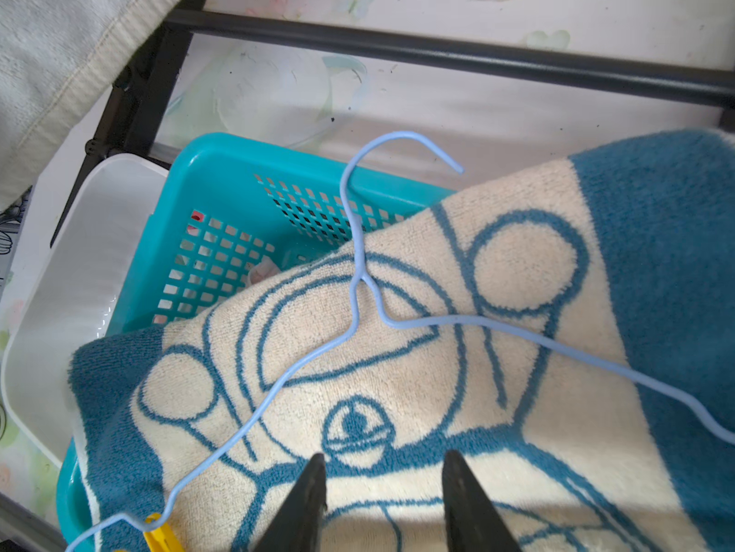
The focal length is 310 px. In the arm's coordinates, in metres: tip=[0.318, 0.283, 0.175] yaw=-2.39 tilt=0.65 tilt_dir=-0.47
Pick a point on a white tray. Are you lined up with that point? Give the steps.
White tray: pixel (68, 309)
Going straight down, the gripper lands at: (415, 417)
Error right in the image ≈ -0.357 m
Error up in the image ≈ 0.059 m
Image right, in the arm's axes = (cos(yaw), sin(yaw)) = (cos(-2.39), sin(-2.39)) = (-0.731, -0.683)
Image up, in the arm's axes = (-sin(yaw), cos(yaw)) = (0.683, -0.731)
Move = error right × image right + error up × image up = -0.357 × (-0.731, -0.683) + 0.059 × (0.683, -0.731) = (0.301, 0.201) m
Target = tip + move = (0.318, 0.283) + (0.301, 0.201) = (0.619, 0.484) m
Length of the move = √(0.301² + 0.201²) = 0.362 m
Lined up (within 0.02 m)? 0.362 ≥ 0.02, so no
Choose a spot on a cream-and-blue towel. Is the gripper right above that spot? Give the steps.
Cream-and-blue towel: pixel (644, 248)
Going straight down, the gripper lands at: (415, 417)
Error right in the image ≈ 0.090 m
Error up in the image ≈ 0.067 m
Image right, in the arm's axes = (cos(yaw), sin(yaw)) = (cos(-2.39), sin(-2.39)) = (-0.731, -0.683)
Image up, in the arm's axes = (-sin(yaw), cos(yaw)) = (0.683, -0.731)
Move = error right × image right + error up × image up = 0.090 × (-0.731, -0.683) + 0.067 × (0.683, -0.731) = (-0.020, -0.110) m
Target = tip + move = (0.318, 0.283) + (-0.020, -0.110) = (0.298, 0.173) m
Length of the move = √((-0.020)² + (-0.110)²) = 0.112 m
Lined up (within 0.02 m)? 0.112 ≥ 0.02, so no
